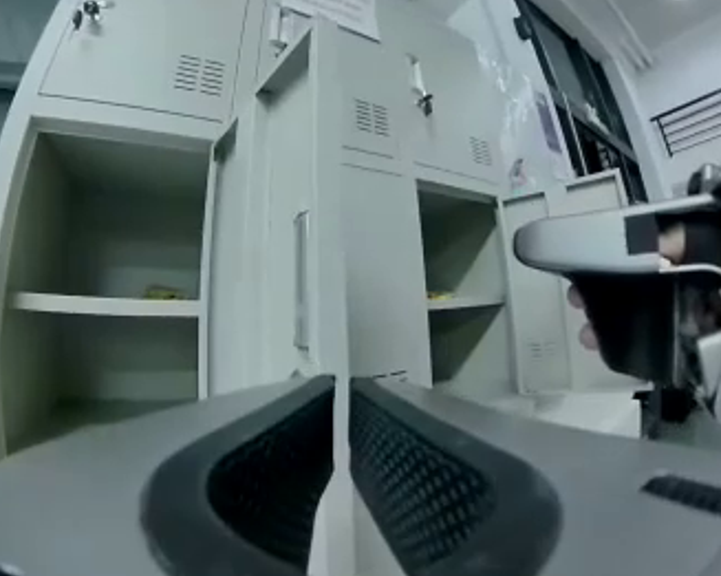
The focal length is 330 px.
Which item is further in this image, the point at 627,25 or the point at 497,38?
the point at 627,25

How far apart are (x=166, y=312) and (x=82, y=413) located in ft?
1.183

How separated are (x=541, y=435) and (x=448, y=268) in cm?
81.6

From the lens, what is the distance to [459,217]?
0.816m

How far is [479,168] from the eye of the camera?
650 millimetres

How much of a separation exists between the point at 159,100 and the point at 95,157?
6.14 inches

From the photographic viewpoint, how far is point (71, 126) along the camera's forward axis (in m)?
0.289

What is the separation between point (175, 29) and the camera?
1.121 ft

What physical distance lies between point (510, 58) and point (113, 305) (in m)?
2.375

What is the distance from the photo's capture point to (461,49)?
685 mm

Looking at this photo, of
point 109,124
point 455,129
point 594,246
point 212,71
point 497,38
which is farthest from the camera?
point 497,38

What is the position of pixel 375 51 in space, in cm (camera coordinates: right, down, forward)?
(3.5, -44.7, 53.1)

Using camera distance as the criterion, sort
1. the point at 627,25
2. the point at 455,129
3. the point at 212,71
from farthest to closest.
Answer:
the point at 627,25 > the point at 455,129 > the point at 212,71

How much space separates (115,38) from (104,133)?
144 millimetres

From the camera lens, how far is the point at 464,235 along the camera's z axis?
813 mm

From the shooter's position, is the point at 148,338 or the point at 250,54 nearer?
the point at 250,54

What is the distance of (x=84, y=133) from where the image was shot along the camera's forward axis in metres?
0.304

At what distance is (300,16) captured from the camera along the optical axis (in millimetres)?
452

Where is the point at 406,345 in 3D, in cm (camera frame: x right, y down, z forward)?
(7.0, 8.7, 50.8)

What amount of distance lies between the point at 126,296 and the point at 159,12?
553 mm

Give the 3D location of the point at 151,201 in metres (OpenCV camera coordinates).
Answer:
(-0.465, -0.176, 0.638)

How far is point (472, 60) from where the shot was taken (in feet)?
2.311

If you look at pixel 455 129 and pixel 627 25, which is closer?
pixel 455 129
